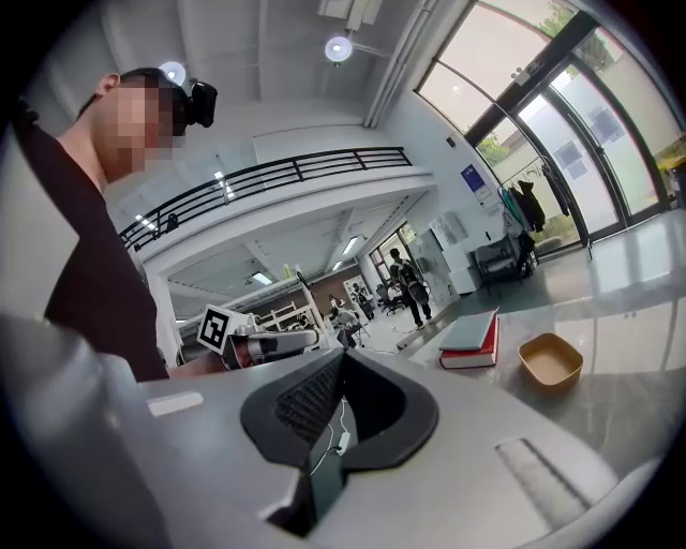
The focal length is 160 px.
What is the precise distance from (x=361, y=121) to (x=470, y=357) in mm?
5008

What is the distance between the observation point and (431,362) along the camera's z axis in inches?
19.41

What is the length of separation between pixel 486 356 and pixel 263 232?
249.2 centimetres

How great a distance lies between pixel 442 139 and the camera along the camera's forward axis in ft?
7.771

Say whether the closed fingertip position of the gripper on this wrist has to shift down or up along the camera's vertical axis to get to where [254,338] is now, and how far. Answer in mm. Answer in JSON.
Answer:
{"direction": "down", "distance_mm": 46}

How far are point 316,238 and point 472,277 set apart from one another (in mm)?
3401

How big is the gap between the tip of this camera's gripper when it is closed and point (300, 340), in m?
0.137

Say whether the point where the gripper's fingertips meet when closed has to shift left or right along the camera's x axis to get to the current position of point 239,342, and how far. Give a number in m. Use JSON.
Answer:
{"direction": "left", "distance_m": 0.151}

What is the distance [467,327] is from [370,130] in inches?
187.87

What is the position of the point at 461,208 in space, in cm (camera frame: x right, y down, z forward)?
(225.4, -121.6, 270.6)

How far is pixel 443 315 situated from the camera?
8.739 feet

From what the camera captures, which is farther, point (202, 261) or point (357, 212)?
point (357, 212)

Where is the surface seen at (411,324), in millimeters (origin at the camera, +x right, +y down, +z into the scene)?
(1405, 1207, 3344)

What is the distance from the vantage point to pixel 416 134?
2767mm

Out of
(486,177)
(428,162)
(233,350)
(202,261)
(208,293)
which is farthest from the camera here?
(208,293)

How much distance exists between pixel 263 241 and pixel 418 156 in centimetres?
377.4

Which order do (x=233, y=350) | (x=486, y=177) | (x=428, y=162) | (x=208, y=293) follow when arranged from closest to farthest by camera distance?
(x=233, y=350)
(x=486, y=177)
(x=428, y=162)
(x=208, y=293)

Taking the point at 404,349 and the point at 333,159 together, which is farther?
the point at 333,159

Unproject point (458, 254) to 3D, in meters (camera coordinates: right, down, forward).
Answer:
(2.098, -0.289, 2.715)

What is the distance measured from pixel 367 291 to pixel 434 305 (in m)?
2.189

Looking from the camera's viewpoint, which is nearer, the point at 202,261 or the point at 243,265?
the point at 202,261

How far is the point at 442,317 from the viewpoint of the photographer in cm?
261.9

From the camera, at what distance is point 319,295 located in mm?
5306

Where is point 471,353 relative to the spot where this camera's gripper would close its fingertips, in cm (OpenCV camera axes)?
(36.1, 18.7, 26.0)

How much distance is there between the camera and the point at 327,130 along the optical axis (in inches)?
120.99

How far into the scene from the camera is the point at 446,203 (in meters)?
2.953

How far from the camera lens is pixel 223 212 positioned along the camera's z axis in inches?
70.09
